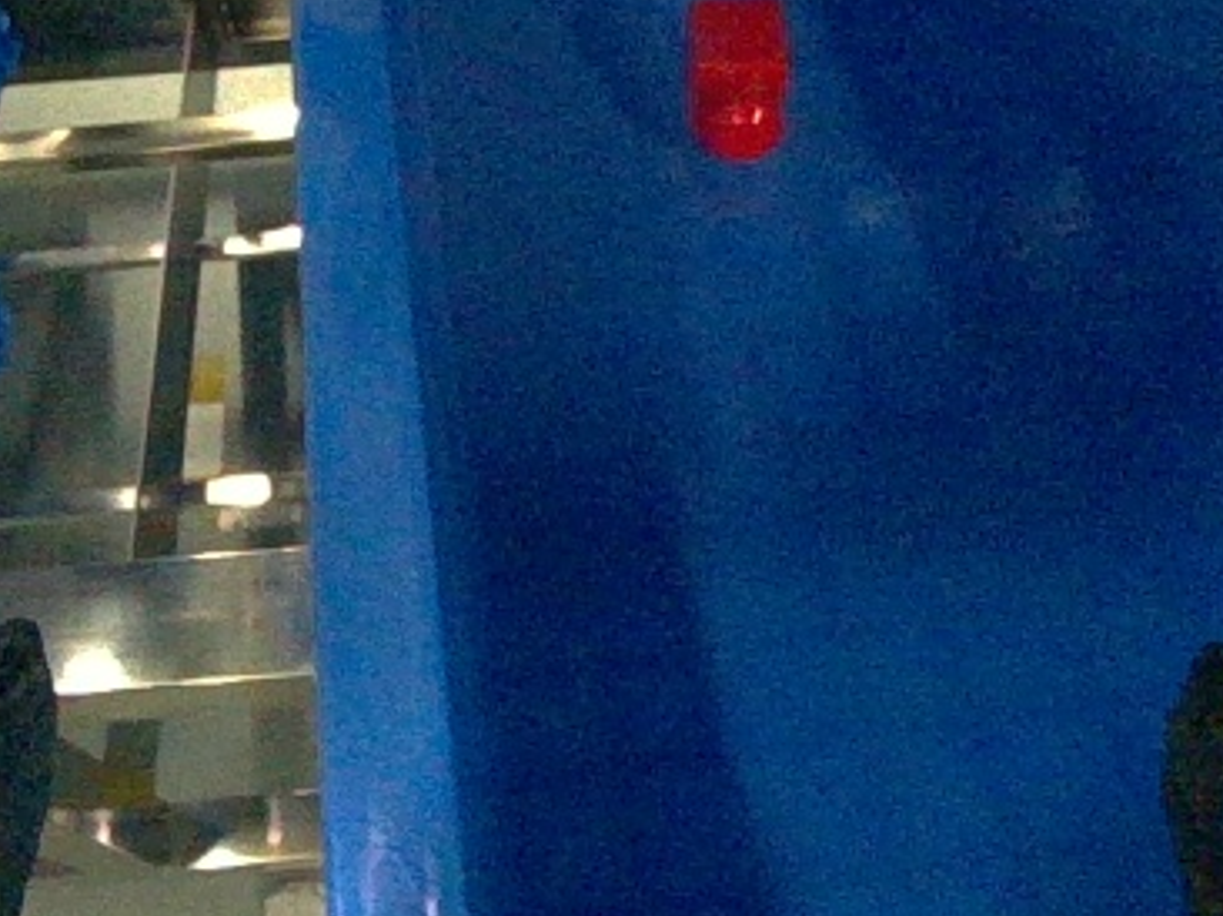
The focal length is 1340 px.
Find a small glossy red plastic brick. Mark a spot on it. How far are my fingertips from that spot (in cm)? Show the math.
Where the fingertips would meet: at (604, 669), depth: about 10.1 cm
Small glossy red plastic brick: at (736, 31), depth: about 46.0 cm
Forward = object depth - fingertip depth = 46.0 - 10.1 = 35.9 cm
Right of the fingertips: about 7.8 cm
Down from the fingertips: about -13.9 cm
Straight-line distance = sqrt(forward^2 + right^2 + down^2) = sqrt(35.9^2 + 7.8^2 + (-13.9)^2) = 39.3 cm
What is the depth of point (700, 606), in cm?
36.6
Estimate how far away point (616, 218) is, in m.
0.454
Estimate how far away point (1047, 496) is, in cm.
38.4
